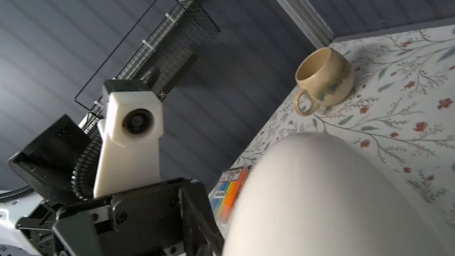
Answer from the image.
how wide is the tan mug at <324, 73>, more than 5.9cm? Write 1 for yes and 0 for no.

1

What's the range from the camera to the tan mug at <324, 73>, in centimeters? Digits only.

45.3

